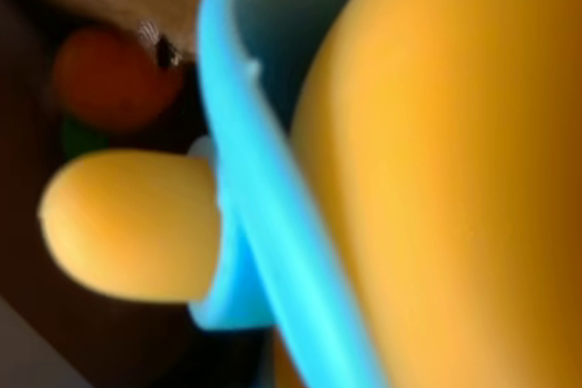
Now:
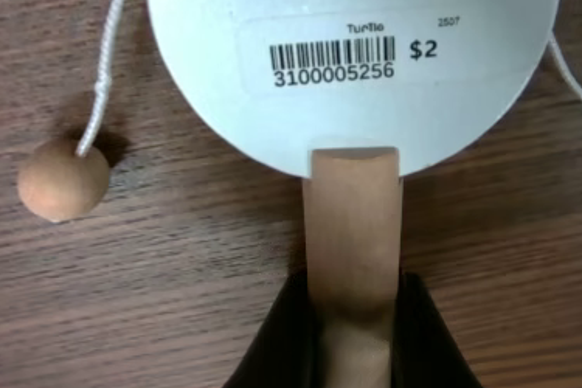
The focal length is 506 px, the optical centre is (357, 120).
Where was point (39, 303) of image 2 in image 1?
out of view
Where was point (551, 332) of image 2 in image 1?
out of view
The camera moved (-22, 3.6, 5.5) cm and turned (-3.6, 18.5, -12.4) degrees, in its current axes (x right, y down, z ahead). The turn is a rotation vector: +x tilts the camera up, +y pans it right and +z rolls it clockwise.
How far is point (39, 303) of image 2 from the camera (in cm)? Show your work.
In image 1: out of view, so can't triangulate
Estimated depth ≈ 9.2 cm
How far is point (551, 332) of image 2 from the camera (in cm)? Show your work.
In image 1: out of view, so can't triangulate
Estimated depth ≈ 11.1 cm
